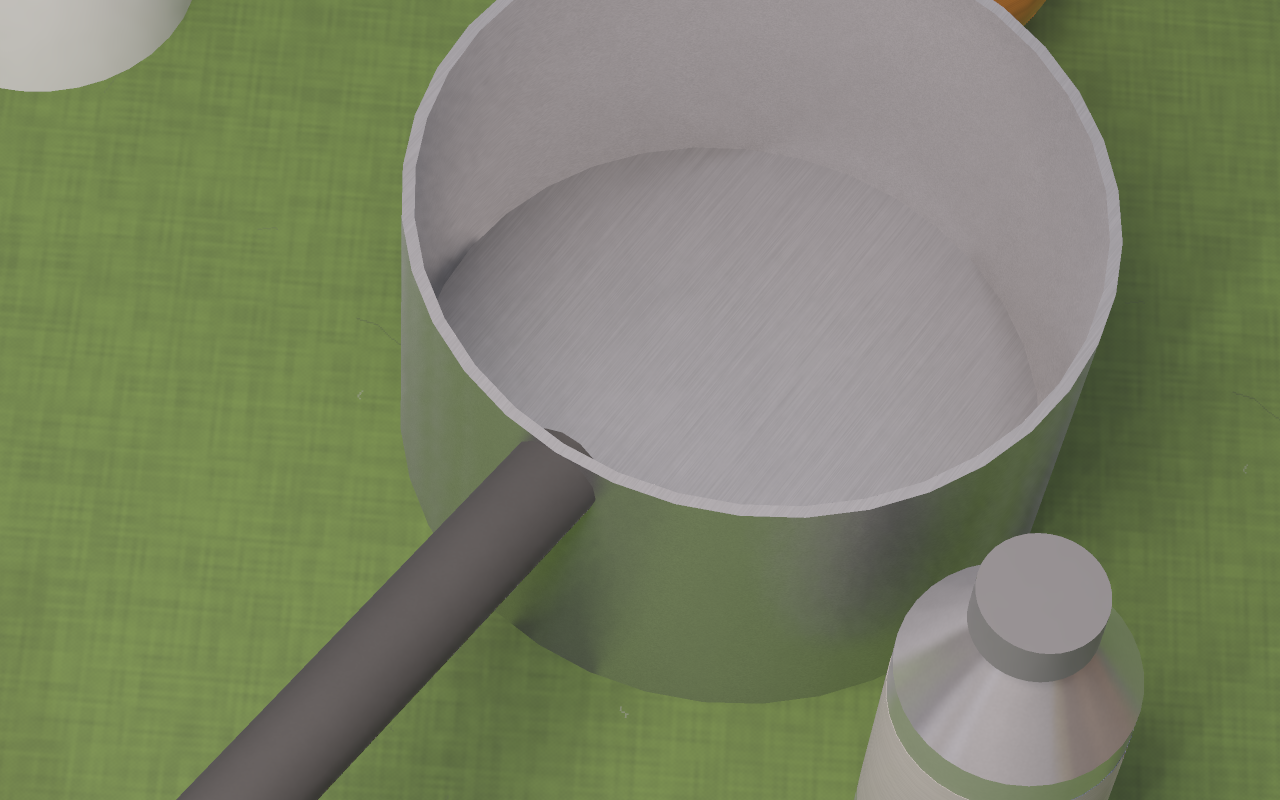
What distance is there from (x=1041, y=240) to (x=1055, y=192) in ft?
0.067

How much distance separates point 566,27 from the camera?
1.083 metres

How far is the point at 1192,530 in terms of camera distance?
1102 millimetres

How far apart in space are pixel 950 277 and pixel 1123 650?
0.180 meters

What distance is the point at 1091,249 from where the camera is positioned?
105.3 cm

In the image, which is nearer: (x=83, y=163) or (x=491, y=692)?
(x=491, y=692)

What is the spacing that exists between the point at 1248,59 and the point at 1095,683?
27.4 centimetres

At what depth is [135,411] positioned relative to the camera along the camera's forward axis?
1097mm

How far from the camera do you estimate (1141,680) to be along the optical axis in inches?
38.68

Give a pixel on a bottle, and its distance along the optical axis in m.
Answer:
(1008, 683), 0.958 m

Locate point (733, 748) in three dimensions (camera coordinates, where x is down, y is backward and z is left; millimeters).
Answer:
(84, -1060, -23)

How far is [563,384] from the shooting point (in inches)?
43.55

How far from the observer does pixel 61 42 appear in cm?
112.9

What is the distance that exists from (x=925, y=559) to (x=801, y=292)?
12.3cm

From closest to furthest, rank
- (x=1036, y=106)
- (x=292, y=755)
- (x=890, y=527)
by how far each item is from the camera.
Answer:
(x=292, y=755) < (x=890, y=527) < (x=1036, y=106)

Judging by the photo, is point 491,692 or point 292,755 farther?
point 491,692

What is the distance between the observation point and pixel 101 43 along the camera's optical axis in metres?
1.135

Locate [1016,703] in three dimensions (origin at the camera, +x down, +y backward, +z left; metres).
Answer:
(0.066, -0.959, -0.082)
